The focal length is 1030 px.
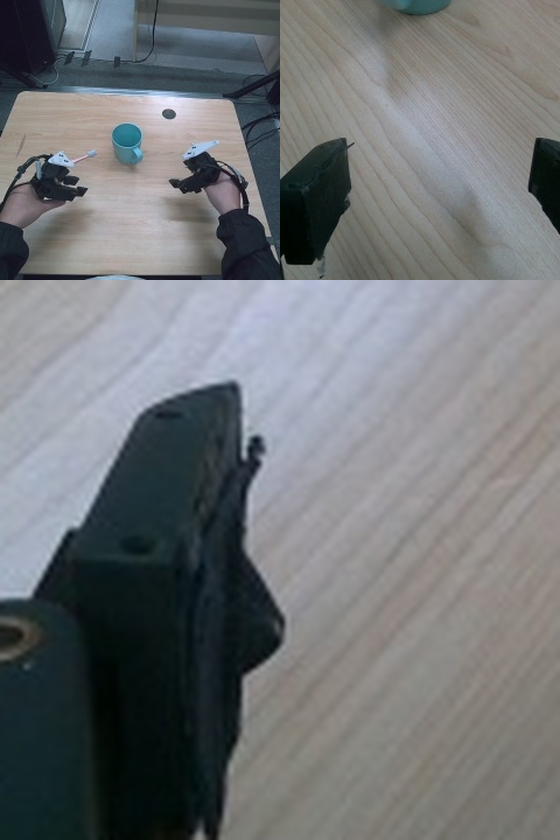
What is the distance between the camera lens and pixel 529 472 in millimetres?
177

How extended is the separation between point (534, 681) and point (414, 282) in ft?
0.240

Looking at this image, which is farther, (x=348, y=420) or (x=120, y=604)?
(x=348, y=420)

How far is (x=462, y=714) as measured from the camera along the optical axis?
16.9 centimetres

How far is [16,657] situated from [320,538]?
0.335 ft

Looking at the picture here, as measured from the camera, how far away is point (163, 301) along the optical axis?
177 millimetres

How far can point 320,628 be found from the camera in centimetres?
16.9

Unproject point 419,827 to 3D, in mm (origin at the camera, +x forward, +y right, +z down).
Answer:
(165, 22, 41)

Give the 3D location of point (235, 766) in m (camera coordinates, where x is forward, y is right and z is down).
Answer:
(0.164, -0.007, 0.032)

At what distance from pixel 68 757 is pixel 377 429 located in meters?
0.121

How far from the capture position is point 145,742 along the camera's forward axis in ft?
0.264

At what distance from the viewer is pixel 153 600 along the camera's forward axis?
77mm

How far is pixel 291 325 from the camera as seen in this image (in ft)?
0.585

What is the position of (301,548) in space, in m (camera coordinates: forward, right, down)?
(0.171, 0.004, -0.002)

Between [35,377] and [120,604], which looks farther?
[35,377]

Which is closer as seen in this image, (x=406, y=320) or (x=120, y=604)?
(x=120, y=604)

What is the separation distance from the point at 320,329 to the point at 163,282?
0.029 meters

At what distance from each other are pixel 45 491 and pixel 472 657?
0.246 feet

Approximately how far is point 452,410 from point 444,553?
0.084 ft

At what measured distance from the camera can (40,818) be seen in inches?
2.35

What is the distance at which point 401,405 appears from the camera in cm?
17.8
